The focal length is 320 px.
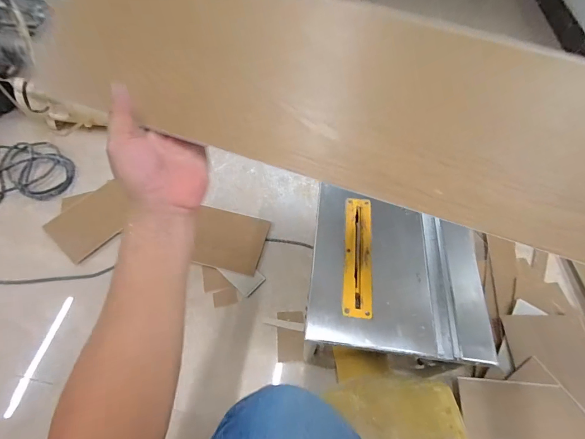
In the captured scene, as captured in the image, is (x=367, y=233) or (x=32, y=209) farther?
(x=32, y=209)

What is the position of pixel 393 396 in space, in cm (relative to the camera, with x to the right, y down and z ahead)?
(16.4, 28.6, 50.9)

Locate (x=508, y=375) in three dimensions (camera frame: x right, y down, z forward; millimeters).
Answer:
(482, 349, 705)

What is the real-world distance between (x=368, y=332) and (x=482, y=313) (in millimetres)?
202

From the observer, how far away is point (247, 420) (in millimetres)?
294

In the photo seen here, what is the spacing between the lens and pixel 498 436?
2.121ft

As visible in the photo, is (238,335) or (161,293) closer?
(161,293)

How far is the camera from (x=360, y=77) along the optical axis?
2.268ft

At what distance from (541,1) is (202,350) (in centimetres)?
270.6

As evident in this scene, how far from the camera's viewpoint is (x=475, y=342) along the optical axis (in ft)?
1.671

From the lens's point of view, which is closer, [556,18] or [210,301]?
[210,301]

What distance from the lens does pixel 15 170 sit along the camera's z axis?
1084 millimetres

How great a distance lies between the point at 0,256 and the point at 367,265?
3.520 feet

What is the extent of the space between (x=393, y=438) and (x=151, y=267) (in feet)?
1.428

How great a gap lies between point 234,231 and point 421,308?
550 mm

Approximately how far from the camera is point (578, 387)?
75.2cm

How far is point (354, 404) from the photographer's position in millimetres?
509

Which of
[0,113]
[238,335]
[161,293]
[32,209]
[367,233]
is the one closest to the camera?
[161,293]

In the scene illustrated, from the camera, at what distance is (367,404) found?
50.6cm

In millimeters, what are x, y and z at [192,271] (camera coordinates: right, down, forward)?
(-265, 137, 838)

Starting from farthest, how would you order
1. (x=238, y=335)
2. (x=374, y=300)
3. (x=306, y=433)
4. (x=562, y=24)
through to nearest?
(x=562, y=24) → (x=238, y=335) → (x=374, y=300) → (x=306, y=433)

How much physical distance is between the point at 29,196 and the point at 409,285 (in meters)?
1.184

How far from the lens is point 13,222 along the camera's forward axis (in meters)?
0.991
